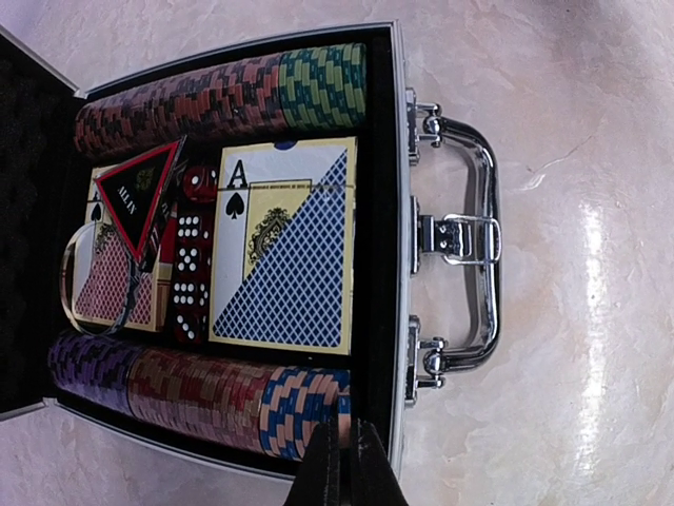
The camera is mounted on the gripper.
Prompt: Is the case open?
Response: Yes, it is open.

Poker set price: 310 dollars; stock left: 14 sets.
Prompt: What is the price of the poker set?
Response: The poker set costs 310 dollars.

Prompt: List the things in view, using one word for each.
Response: Case, handle, latches, chips, cards, dice, marker, gripper

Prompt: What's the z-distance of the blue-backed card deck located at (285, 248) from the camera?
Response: Around 15.2 centimetres.

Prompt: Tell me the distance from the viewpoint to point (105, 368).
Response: 14.9 centimetres.

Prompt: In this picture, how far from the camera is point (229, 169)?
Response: Estimated at 16.4 centimetres.

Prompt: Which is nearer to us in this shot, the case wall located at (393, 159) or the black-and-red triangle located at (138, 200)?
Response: Should be the case wall.

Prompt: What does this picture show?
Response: An open metal-edged case on a pale, shiny surface holds rows of poker chips, two decks of cards, red dice and a triangular marker.

